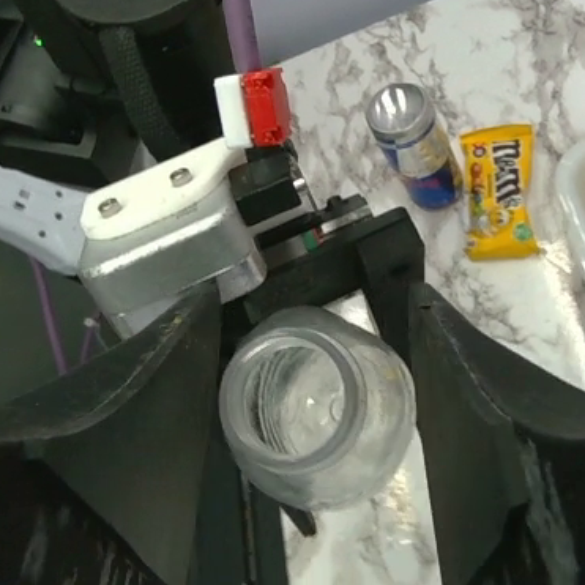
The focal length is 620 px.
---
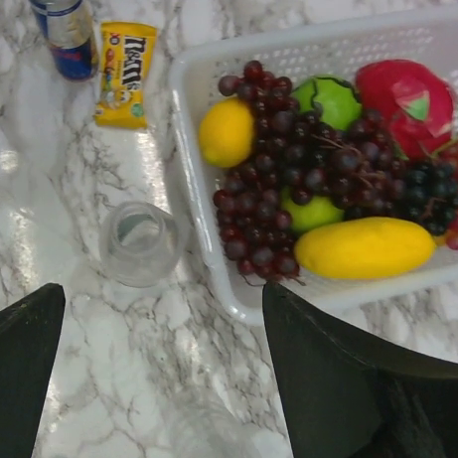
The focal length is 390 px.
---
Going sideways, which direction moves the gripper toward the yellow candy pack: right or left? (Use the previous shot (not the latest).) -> Right.
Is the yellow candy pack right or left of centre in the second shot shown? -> Left.
